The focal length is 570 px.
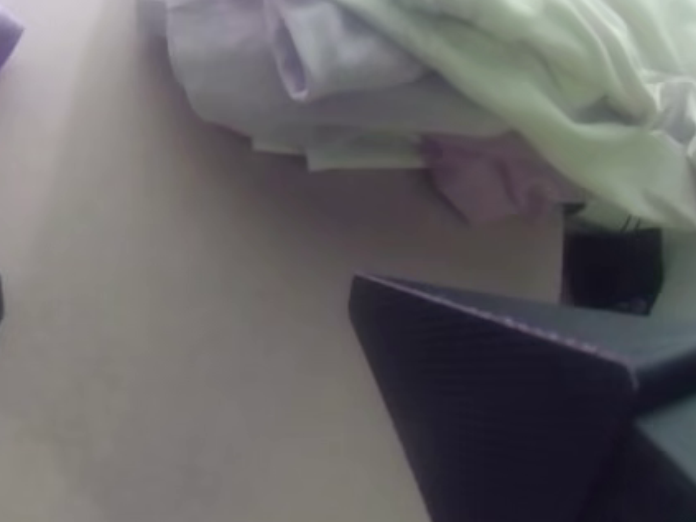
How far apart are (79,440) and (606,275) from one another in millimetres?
1614

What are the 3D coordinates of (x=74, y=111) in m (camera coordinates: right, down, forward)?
(-0.133, -0.072, 0.248)

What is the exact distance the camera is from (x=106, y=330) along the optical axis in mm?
246

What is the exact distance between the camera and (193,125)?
0.276 m

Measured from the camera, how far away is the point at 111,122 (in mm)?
256

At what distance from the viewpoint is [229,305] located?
27.5 cm

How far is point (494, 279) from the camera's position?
355mm

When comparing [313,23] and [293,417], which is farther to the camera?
[293,417]

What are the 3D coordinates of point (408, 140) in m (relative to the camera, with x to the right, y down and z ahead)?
(0.035, -0.065, 0.311)

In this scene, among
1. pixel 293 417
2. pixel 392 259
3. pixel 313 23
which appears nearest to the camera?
pixel 313 23

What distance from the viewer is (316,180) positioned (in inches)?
12.00

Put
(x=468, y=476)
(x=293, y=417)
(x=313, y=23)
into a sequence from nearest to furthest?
(x=468, y=476), (x=313, y=23), (x=293, y=417)

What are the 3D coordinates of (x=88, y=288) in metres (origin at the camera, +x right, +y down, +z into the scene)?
(-0.119, 0.016, 0.243)

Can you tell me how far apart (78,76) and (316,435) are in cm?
22.4

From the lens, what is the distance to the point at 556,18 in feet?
0.752

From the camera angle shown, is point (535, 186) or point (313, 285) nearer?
point (313, 285)

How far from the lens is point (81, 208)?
24.5 centimetres

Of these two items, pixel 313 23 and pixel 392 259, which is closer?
pixel 313 23

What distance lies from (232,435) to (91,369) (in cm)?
7.6

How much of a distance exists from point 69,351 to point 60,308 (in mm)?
21

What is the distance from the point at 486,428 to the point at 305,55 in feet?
0.549

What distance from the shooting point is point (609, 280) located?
1.578m

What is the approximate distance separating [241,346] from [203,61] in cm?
13.8
